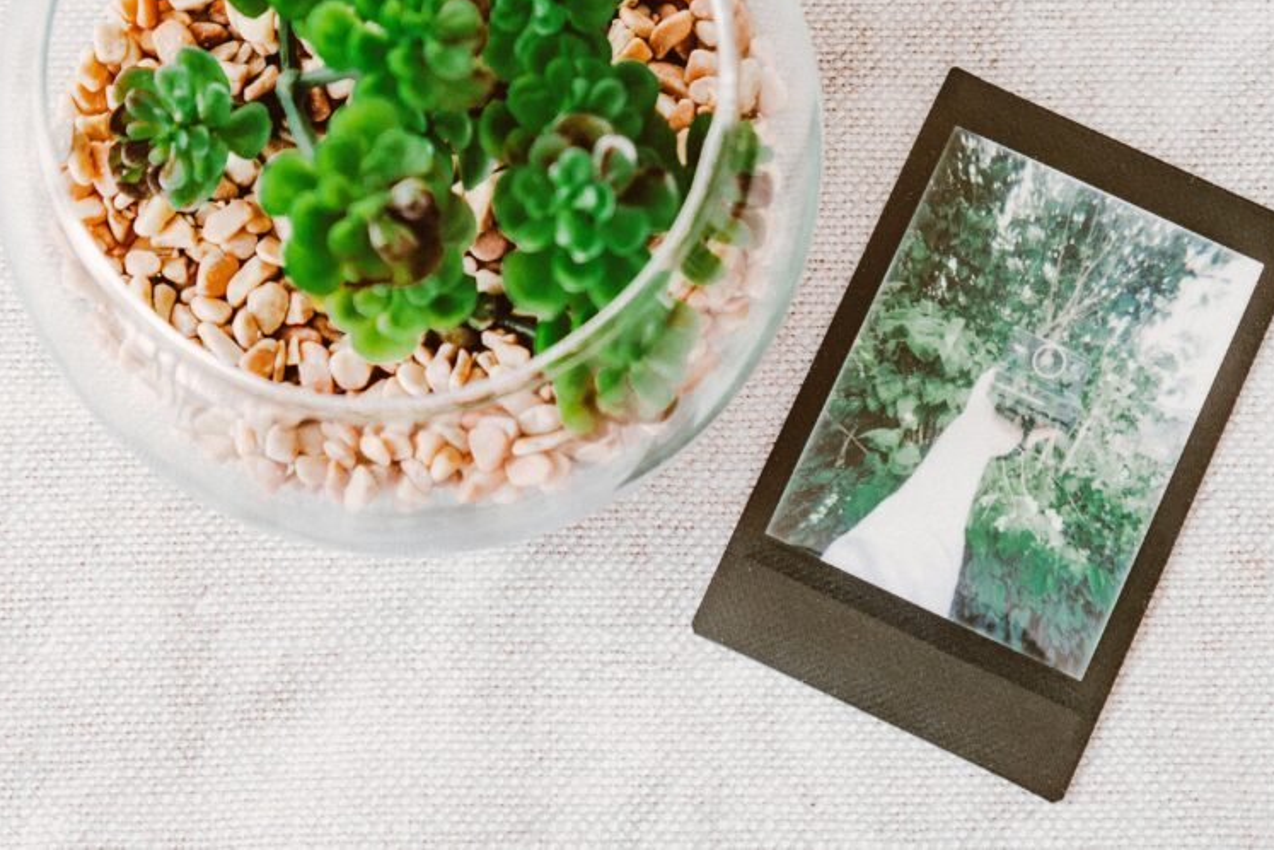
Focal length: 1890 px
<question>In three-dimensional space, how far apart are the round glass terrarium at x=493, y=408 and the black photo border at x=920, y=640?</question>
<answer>0.093m</answer>
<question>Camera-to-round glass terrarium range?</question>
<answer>0.243m</answer>
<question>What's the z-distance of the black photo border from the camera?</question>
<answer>0.299m</answer>
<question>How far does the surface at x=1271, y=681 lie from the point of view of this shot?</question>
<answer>0.301m</answer>
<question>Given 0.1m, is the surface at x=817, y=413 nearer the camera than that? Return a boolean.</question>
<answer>false</answer>
